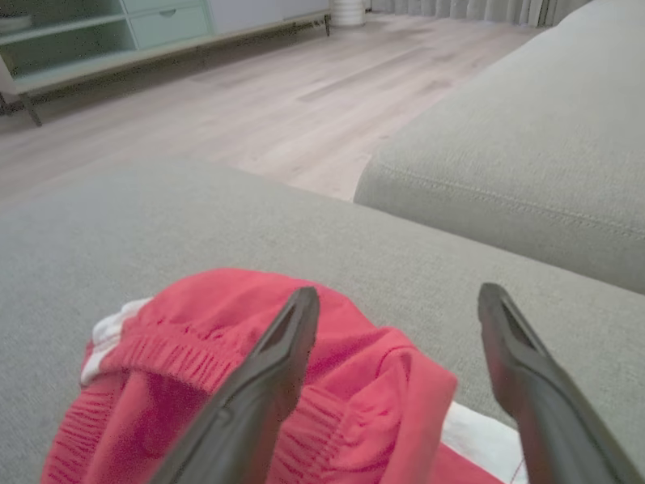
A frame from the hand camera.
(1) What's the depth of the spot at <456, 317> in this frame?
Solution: 0.230 m.
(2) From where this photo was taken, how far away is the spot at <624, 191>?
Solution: 0.367 m.
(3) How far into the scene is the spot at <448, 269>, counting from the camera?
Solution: 0.276 m.
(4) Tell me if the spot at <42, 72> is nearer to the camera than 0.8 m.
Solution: No.
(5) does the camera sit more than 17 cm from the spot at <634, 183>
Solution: Yes.
